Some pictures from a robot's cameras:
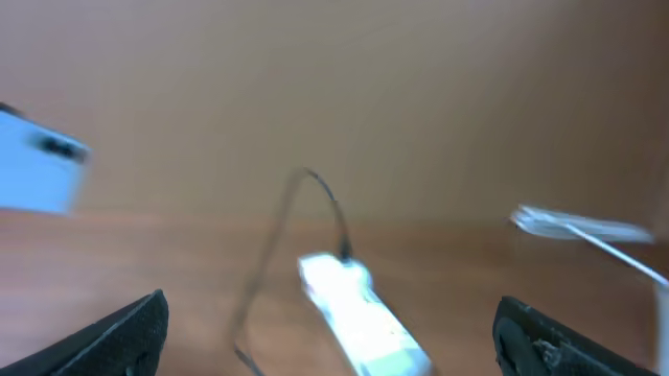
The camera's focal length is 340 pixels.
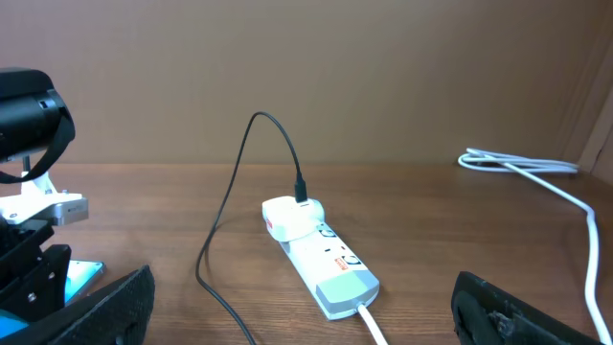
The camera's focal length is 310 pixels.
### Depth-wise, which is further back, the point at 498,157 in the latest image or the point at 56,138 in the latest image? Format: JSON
{"estimate": "point at 498,157 in the latest image"}

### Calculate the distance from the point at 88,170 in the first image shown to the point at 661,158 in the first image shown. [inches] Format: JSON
{"estimate_in": 42.5}

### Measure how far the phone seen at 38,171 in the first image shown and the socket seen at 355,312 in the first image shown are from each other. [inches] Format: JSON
{"estimate_in": 12.6}

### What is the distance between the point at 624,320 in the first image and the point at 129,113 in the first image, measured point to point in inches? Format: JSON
{"estimate_in": 32.3}

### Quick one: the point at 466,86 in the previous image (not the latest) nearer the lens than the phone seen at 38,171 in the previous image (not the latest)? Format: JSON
{"estimate": false}

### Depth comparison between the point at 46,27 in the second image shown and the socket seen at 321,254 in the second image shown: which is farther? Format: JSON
{"estimate": "point at 46,27 in the second image shown"}

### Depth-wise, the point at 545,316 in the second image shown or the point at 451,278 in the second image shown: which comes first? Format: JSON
{"estimate": "point at 545,316 in the second image shown"}

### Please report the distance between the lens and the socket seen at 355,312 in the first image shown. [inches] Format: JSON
{"estimate_in": 14.6}

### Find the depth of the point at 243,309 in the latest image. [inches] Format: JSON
{"estimate_in": 12.5}

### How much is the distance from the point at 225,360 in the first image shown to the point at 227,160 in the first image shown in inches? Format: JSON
{"estimate_in": 15.5}

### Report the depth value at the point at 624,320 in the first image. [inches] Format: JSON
{"estimate_in": 16.0}

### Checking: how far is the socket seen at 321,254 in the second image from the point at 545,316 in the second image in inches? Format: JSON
{"estimate_in": 11.7}

